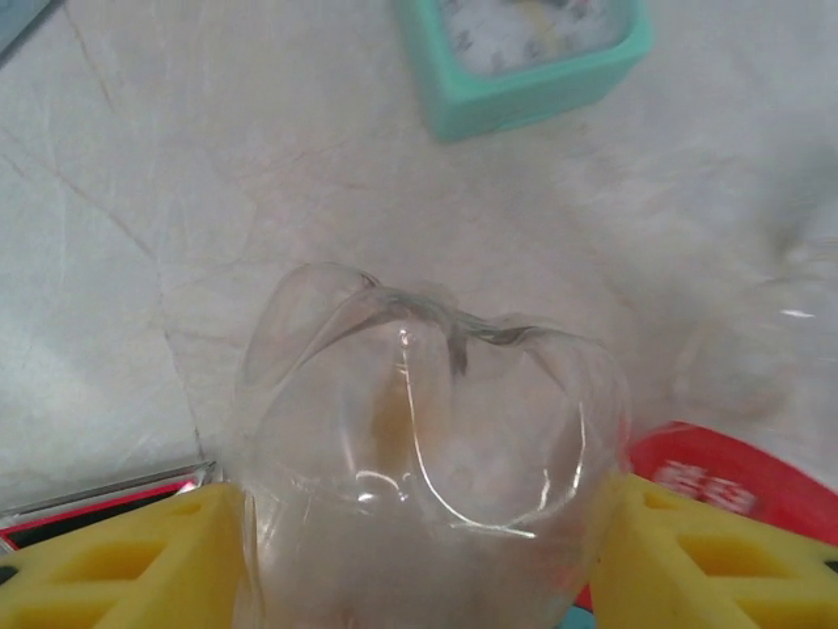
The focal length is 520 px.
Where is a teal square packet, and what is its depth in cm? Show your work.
Pixel: (530, 59)
Edge pixels: (414, 70), (627, 70)
Apparent size = 627 - 414 = 213 px
Actual size: about 6.1 cm
Depth = focal length * actual size / apparent size = 520 * 6.1 / 213 = 14.9 cm
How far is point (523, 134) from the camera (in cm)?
16.4
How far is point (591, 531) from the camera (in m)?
0.086
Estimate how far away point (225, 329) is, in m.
0.157
